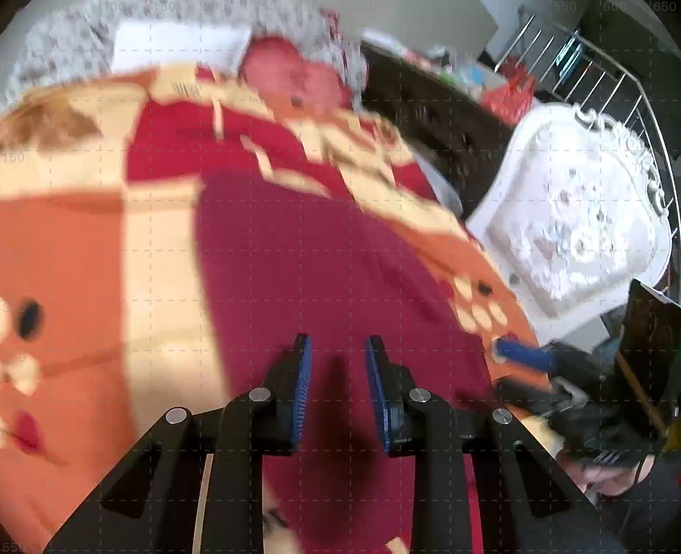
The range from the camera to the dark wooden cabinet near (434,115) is 0.945 m.
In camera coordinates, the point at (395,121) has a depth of 1.083 m.
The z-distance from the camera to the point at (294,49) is 0.701 m.
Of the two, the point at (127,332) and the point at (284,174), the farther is the point at (284,174).
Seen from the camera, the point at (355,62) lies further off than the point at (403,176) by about 0.284 m.
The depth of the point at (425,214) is 0.442 m.
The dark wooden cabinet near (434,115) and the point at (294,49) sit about 0.611 m from each other.
